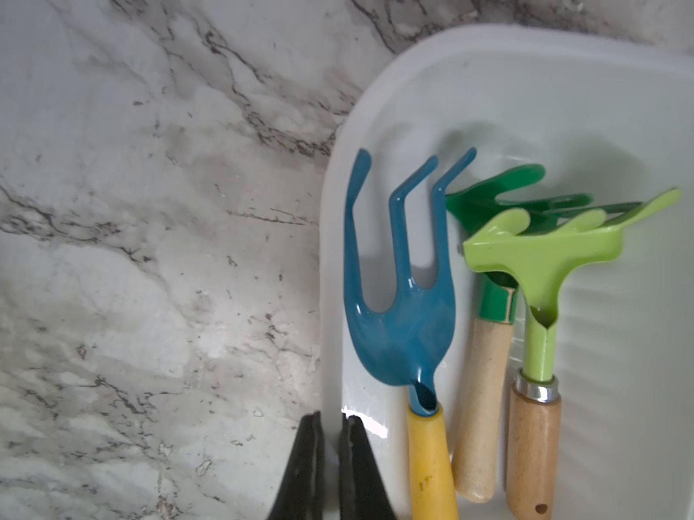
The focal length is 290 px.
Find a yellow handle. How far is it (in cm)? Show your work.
Location: (431, 492)
Opposite edges: (409, 466), (450, 462)
Span in pixels = √((450 − 409)² + (466 − 462)²) = 41 px
True span ≈ 2.0 cm
Distance from the camera = focal length × true span ÷ span in pixels = 290 × 2.0 ÷ 41 = 14.1 cm
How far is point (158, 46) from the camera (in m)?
0.13
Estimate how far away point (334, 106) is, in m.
0.15
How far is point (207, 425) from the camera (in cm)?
16.2
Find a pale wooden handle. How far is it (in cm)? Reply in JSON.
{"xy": [475, 453], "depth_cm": 16.1}
